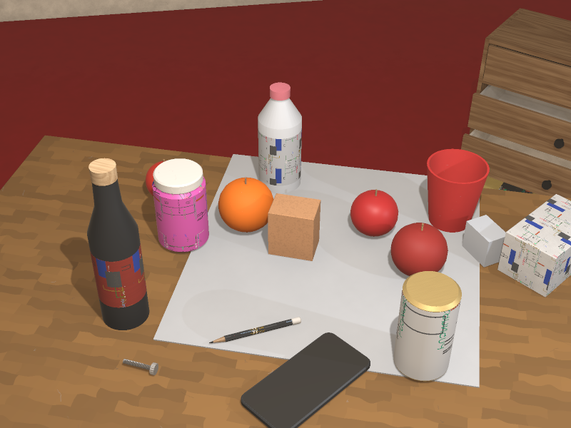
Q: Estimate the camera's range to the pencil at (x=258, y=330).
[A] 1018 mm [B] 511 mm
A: A
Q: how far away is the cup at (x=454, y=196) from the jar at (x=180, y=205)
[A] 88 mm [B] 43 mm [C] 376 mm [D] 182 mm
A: C
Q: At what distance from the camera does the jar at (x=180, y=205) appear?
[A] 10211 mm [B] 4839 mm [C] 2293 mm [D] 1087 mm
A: D
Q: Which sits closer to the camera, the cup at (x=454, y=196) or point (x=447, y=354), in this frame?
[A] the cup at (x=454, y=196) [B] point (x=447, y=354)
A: B
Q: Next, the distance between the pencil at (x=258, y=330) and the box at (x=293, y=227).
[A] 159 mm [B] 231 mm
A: A
